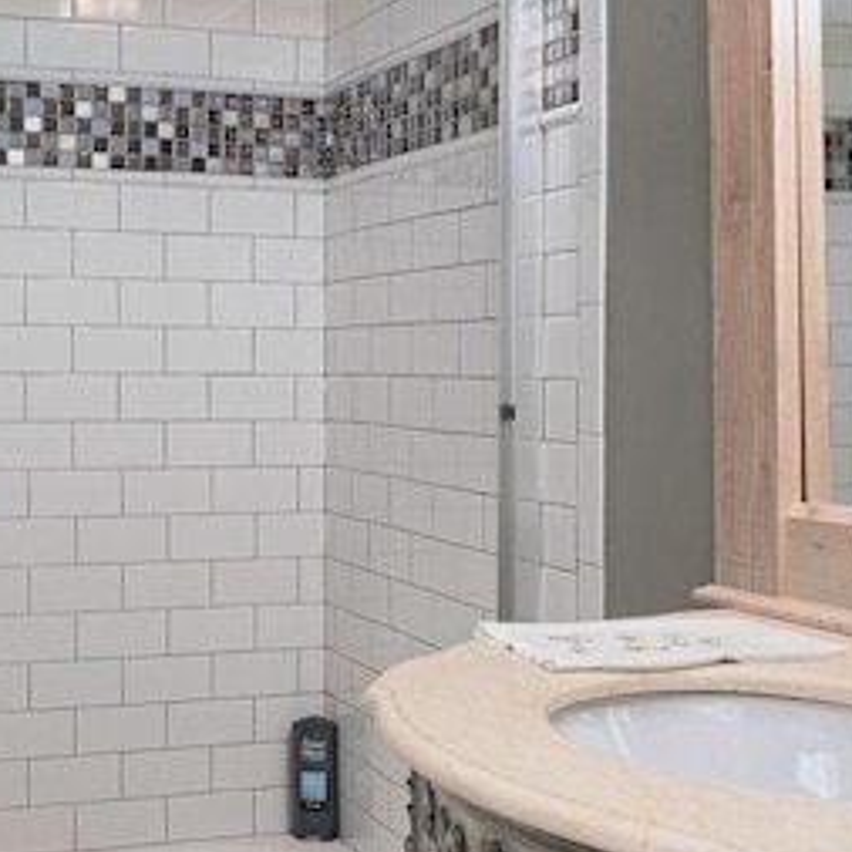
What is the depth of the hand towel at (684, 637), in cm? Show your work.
Endpoints: (517, 656), (840, 639)
Real size ≈ 27.5 cm
Apparent size = √((840 − 517)² + (656 − 639)²) = 323 px
Focal length ≈ 1590 px
Distance from the camera = focal length × real size ÷ apparent size = 1590 × 27.5 ÷ 323 = 135.4 cm
